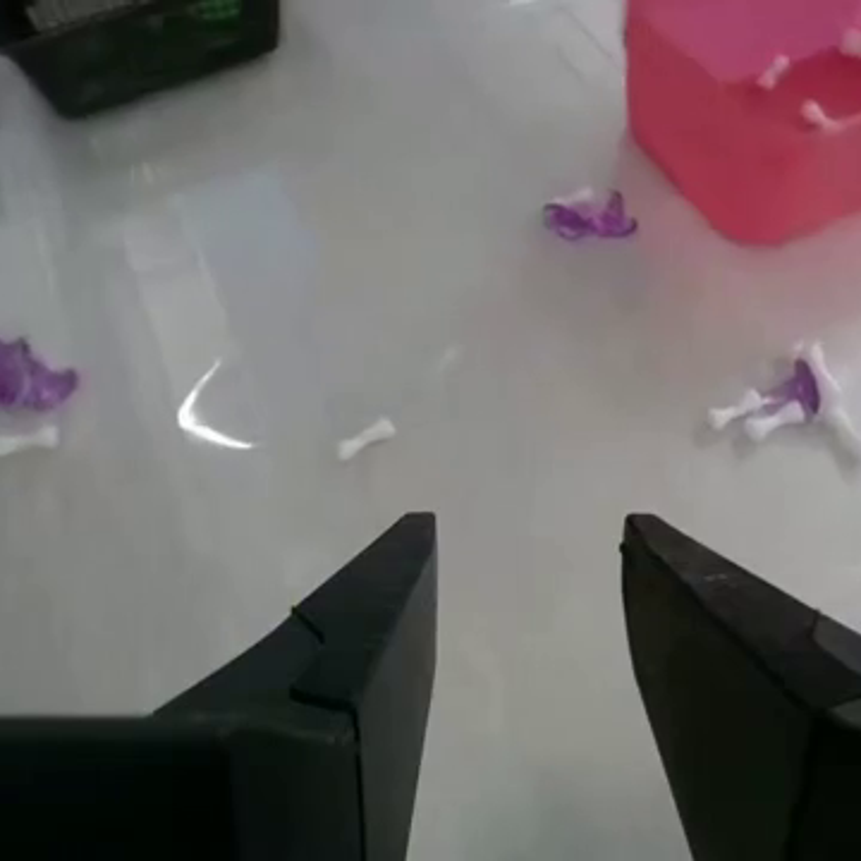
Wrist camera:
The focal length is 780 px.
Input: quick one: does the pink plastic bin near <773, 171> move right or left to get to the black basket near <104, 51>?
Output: Left.
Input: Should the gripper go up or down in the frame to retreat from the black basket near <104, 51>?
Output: Down.
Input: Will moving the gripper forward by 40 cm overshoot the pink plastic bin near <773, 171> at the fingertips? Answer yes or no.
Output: Yes.
